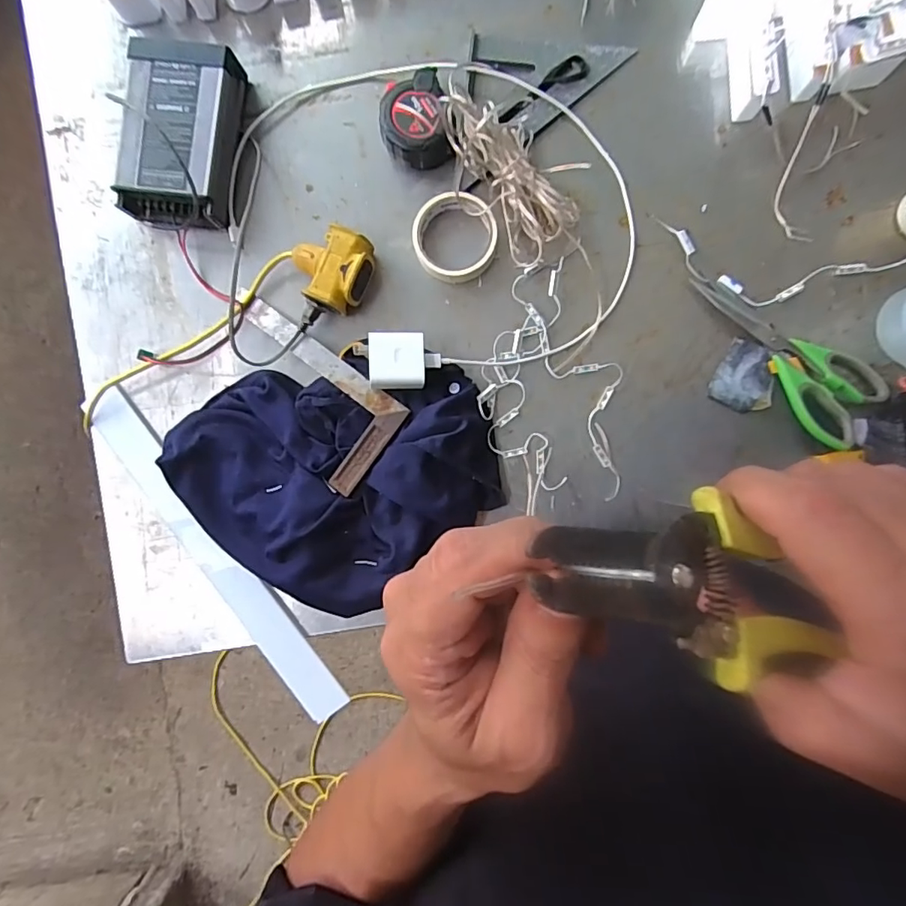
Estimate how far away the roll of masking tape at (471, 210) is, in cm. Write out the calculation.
Edge pixels: (454, 191), (454, 284)
True size across the line of sight ≈ 9.8 cm
Size in pixels = 284 - 191 = 93 px
Focal length ≈ 520 px
Depth = focal length * true size / size in pixels = 520 * 9.8 / 93 = 54.8 cm
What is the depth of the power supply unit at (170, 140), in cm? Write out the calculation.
Edge pixels: (190, 41), (171, 229)
True size across the line of sight ≈ 20.5 cm
Size in pixels = sqrt((190 - 171)^2 + (229 - 41)^2) = 189 px
Depth = focal length * true size / size in pixels = 520 * 20.5 / 189 = 56.4 cm
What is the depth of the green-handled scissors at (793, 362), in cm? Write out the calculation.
Edge pixels: (689, 282), (890, 395)
True size across the line of sight ≈ 23.4 cm
Size in pixels = sqrt((890 - 689)^2 + (395 - 282)^2) = 231 px
Depth = focal length * true size / size in pixels = 520 * 23.4 / 231 = 52.7 cm
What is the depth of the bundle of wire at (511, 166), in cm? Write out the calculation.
Edge pixels: (454, 86), (543, 254)
True size across the line of sight ≈ 19.7 cm
Size in pixels = sqrt((543 - 454)^2 + (254 - 86)^2) = 190 px
Depth = focal length * true size / size in pixels = 520 * 19.7 / 190 = 53.9 cm
